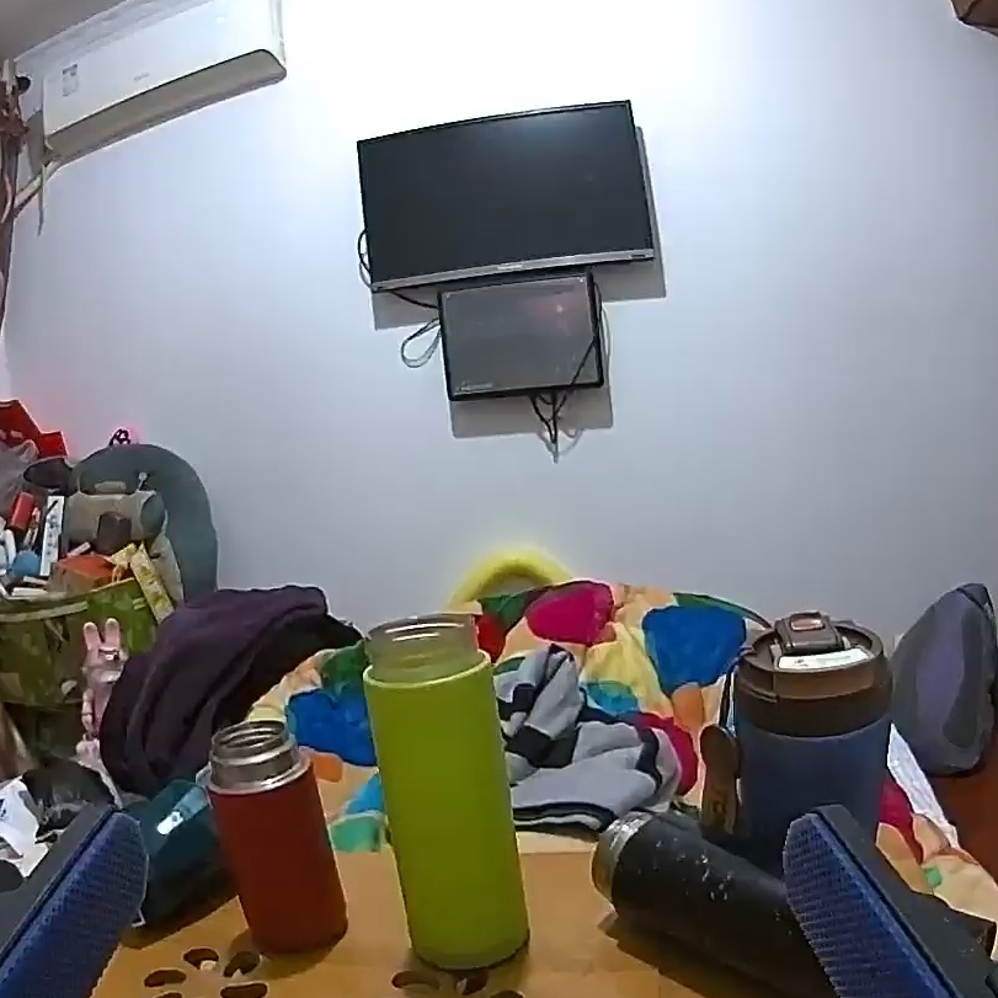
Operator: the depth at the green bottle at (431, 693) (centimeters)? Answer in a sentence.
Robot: The distance between the lens and the green bottle at (431, 693) is 34 cm.
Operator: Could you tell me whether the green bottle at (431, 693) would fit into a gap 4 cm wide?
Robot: no
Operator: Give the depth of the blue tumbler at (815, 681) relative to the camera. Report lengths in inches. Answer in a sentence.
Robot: In this image, the depth of the blue tumbler at (815, 681) is roughly 12 in.
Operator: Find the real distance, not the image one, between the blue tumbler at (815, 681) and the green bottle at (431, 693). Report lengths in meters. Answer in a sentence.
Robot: The 3D distance between the blue tumbler at (815, 681) and the green bottle at (431, 693) comes to 0.17 m.
